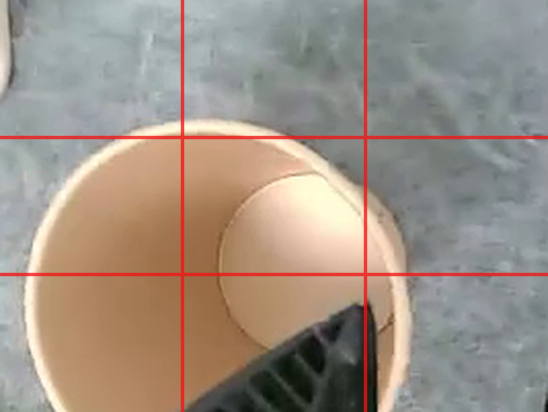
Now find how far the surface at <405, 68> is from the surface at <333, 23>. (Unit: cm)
About 2.4 cm
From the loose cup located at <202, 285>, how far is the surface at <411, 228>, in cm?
About 5.9 cm
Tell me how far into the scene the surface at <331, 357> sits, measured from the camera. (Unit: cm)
About 11.9 cm
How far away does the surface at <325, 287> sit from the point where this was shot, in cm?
About 25.9 cm
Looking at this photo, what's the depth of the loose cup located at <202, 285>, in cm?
About 25.0 cm
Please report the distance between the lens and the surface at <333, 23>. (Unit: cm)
About 26.0 cm
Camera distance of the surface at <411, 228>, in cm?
About 25.9 cm
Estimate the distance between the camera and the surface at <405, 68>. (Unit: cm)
About 25.7 cm
